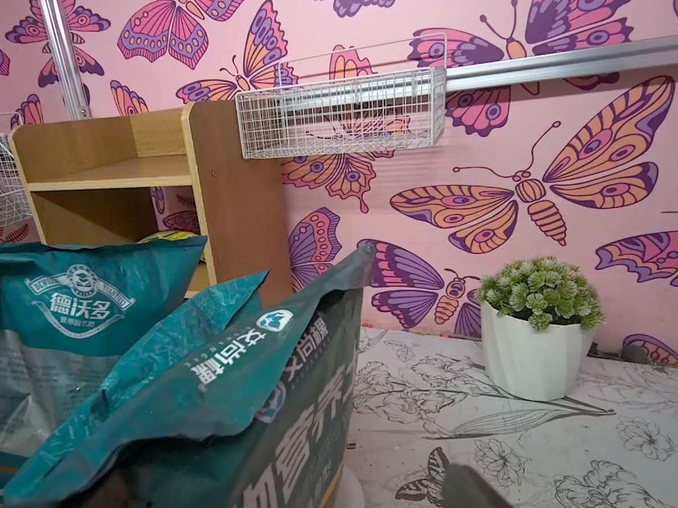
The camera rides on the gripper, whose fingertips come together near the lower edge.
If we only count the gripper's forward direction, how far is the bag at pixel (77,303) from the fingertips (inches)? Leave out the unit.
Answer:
7
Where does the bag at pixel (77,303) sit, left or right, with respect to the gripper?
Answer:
left
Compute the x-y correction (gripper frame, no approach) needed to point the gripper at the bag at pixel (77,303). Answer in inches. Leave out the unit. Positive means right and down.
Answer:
(-6, 2)
